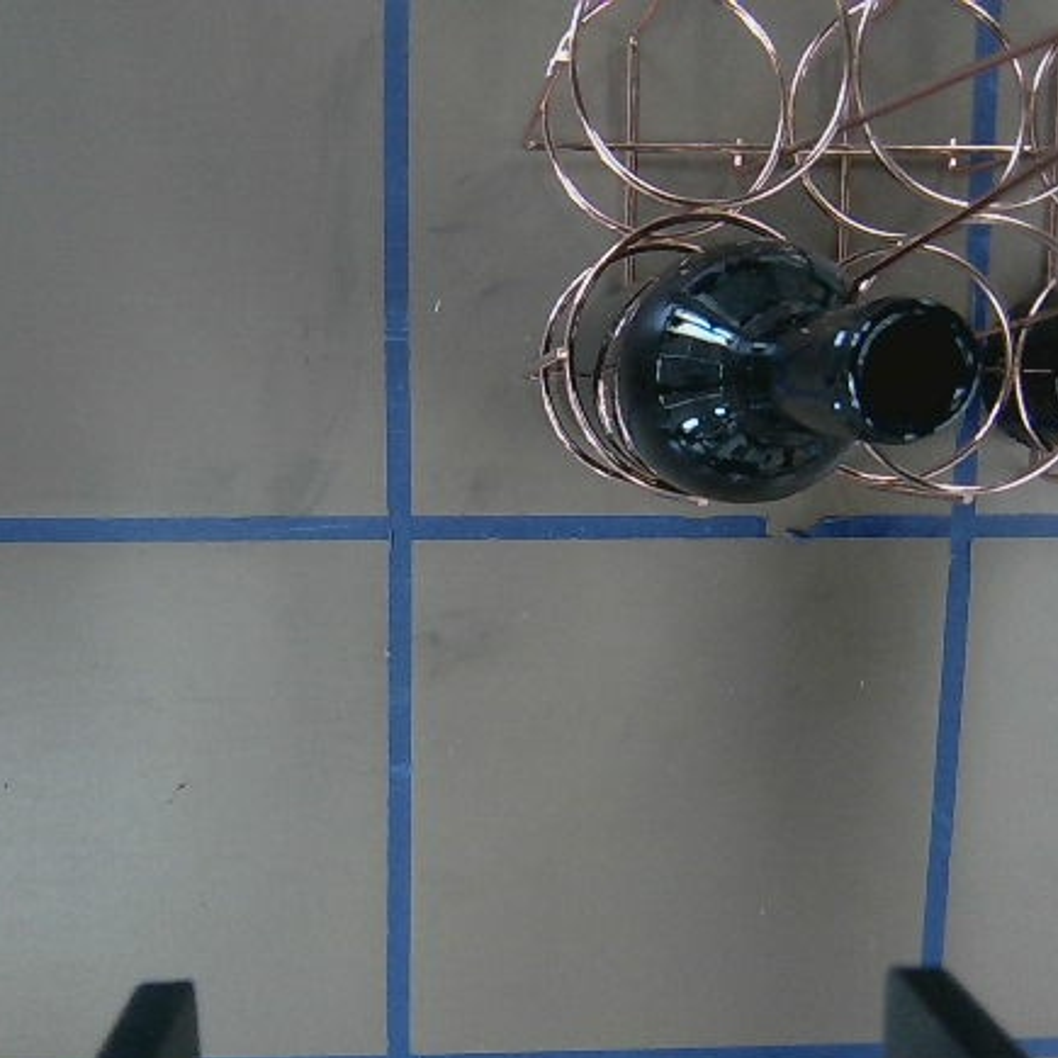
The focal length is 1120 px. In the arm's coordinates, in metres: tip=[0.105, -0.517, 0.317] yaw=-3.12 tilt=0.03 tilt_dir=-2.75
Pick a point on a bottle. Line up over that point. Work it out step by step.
Bottle: at (745, 363)
Spot straight below the gripper: (457, 662)
Gap right in the picture: about 0.066 m
Gap up in the picture: about 0.103 m
Picture right, in the arm's axes = (cos(yaw), sin(yaw)) = (cos(-3.12), sin(-3.12)) = (-1.000, -0.022)
Picture up, in the arm's axes = (-sin(yaw), cos(yaw)) = (0.022, -1.000)
Move = gap right * picture right + gap up * picture up = 0.066 * (-1.000, -0.022) + 0.103 * (0.022, -1.000) = (-0.064, -0.104) m
New position = tip + move = (0.105, -0.517) + (-0.064, -0.104) = (0.041, -0.621) m
Length of the move = sqrt((-0.064)^2 + (-0.104)^2) = 0.122 m
Lined up to begin with (within 0.02 m)? 0.122 >= 0.02, so no
